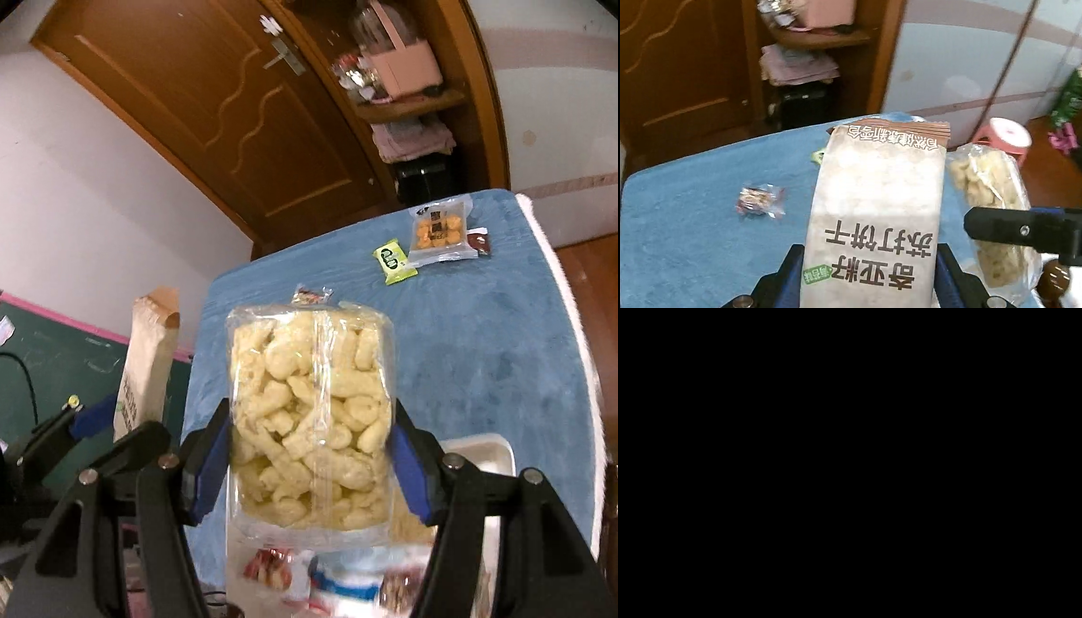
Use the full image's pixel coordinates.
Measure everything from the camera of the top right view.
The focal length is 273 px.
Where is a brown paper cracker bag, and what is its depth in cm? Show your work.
Location: (877, 236)
Edge pixels: (805, 243), (935, 256)
Size in pixels = √((935 - 805)² + (256 - 243)²) = 131 px
Physical size ≈ 5.4 cm
Depth = focal length × physical size / size in pixels = 273 × 5.4 / 131 = 11.3 cm
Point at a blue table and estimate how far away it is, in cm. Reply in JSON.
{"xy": [691, 236], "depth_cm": 37.5}
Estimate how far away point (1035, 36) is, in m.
1.11
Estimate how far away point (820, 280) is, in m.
0.10
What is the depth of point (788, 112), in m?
1.13
